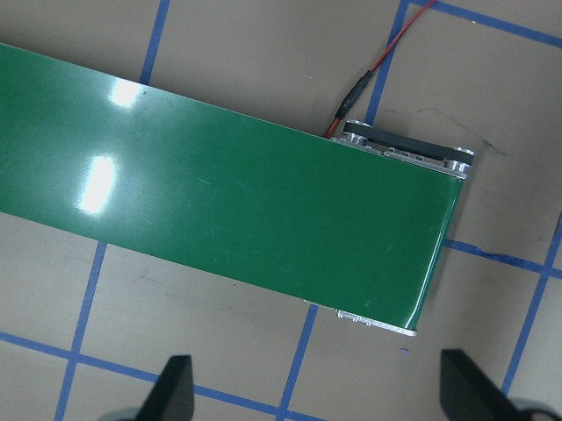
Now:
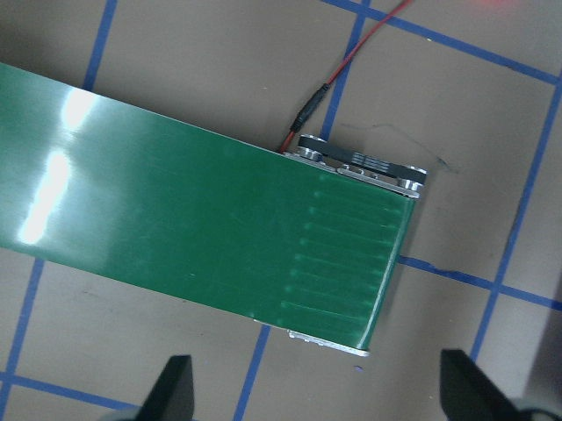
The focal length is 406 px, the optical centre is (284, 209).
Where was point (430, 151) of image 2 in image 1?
[476, 133]
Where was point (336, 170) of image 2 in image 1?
[383, 153]
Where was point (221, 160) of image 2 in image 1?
[271, 145]
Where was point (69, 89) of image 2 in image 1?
[129, 82]
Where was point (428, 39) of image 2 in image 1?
[473, 22]
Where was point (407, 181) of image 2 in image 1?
[454, 163]
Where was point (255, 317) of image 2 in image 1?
[304, 297]
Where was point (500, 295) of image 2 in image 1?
[550, 278]
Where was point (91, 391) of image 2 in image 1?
[149, 369]
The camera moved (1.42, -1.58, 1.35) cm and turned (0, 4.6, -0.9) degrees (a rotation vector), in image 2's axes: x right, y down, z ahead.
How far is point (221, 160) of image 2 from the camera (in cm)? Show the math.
Match in image 1: (271, 145)
Lens distortion: small
With the camera's turn undone = (271, 145) rotated by (0, -4.6, 0.9) degrees = (239, 144)
Disparity in x = 239 − 221 = 18 px
Pixels from centre = 239 − 284 = -45 px
Depth = (focal length × move right − pixels from centre × move ahead) / disparity = (406 × 1.42 − (-45) × 1.35) / 18 = (576.52 − (-60.75)) / 18 = 637.27 / 18 = 35.4 cm
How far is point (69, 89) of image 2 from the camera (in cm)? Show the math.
Match in image 1: (129, 82)
Lens distortion: small
With the camera's turn undone = (129, 82) rotated by (0, -4.6, 0.9) degrees = (93, 75)
Disparity in x = 93 − 69 = 24 px
Pixels from centre = 93 − 284 = -191 px
Depth = (focal length × move right − pixels from centre × move ahead) / disparity = (406 × 1.42 − (-191) × 1.35) / 24 = (576.52 − (-257.85)) / 24 = 834.37 / 24 = 34.8 cm
